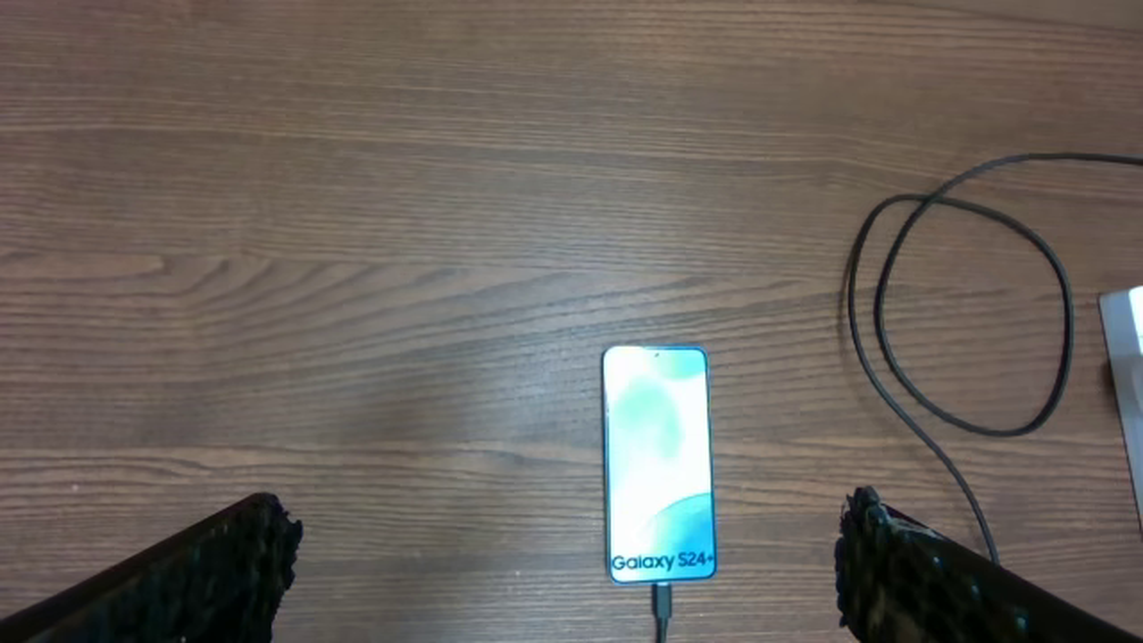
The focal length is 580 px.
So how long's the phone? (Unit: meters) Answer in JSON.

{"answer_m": 0.157}

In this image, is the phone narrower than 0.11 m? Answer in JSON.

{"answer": true}

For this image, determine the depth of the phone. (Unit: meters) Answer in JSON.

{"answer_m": 0.407}

